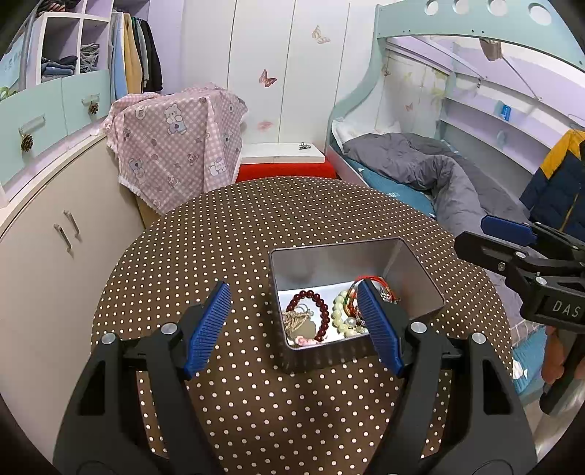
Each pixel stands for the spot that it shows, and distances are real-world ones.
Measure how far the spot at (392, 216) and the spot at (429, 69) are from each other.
1.916 meters
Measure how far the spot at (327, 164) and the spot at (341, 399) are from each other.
1.415 meters
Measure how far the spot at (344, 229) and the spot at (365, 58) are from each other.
1.620 meters
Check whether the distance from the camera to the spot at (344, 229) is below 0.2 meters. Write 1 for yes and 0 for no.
0
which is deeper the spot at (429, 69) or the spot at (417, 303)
the spot at (429, 69)
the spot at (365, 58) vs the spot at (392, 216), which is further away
the spot at (365, 58)
